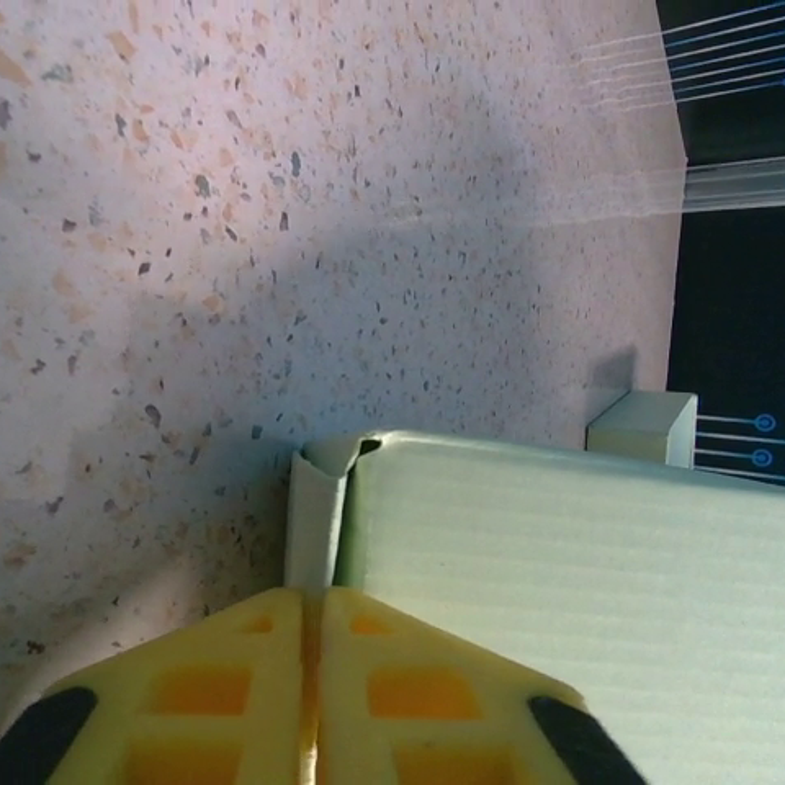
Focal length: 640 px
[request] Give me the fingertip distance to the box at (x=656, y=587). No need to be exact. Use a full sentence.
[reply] The box at (x=656, y=587) is located 0.07m from the end effector's fingertips.
